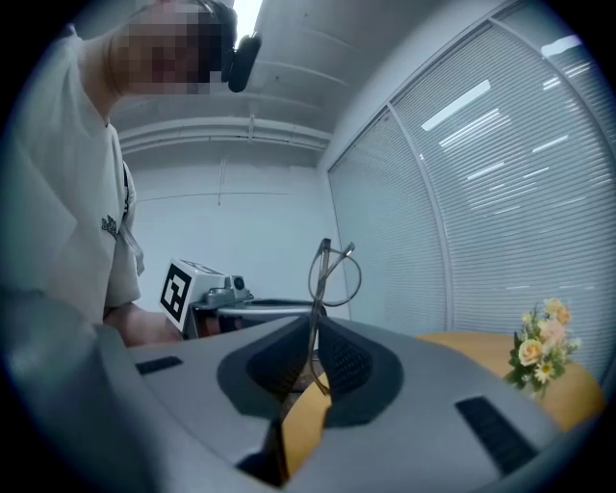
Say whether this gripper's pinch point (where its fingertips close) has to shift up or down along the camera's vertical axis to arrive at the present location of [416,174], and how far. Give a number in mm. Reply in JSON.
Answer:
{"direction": "up", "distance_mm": 510}

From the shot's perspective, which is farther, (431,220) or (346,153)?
(346,153)

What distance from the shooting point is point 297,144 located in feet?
5.208

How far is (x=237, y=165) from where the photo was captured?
161.2 centimetres

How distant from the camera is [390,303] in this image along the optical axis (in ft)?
3.459

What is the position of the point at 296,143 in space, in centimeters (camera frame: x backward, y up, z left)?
(-156.9, 123.3, 17.6)

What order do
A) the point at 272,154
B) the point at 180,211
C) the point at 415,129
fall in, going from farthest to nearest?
1. the point at 272,154
2. the point at 180,211
3. the point at 415,129

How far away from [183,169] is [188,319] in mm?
2222

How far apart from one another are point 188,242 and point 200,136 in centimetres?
117.6

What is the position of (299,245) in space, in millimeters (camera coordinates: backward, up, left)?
(-1669, -6, 132)

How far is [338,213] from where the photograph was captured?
162.0cm

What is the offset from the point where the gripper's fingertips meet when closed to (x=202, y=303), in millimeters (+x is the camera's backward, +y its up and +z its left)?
(-16, -8, 104)

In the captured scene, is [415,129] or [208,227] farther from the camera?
[208,227]

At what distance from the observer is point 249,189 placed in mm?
1615

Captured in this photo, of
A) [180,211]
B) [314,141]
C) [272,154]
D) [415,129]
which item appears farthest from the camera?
[272,154]

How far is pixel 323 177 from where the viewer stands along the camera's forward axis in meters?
1.790

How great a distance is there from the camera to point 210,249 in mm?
1365

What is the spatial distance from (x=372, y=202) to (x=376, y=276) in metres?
0.641

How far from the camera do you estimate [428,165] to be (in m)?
0.682

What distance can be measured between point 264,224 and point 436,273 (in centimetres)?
161.6

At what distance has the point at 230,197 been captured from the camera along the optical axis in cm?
152.4

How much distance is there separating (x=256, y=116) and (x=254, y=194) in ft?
4.103

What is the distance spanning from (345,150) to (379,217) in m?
0.818

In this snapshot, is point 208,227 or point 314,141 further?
point 314,141

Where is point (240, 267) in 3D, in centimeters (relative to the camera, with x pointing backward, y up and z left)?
(-143.3, -23.9, 74.9)

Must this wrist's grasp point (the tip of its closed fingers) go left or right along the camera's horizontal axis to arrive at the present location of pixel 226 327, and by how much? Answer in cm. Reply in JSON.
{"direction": "left", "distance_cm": 8.1}

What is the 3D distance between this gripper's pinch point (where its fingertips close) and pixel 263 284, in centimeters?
150.1
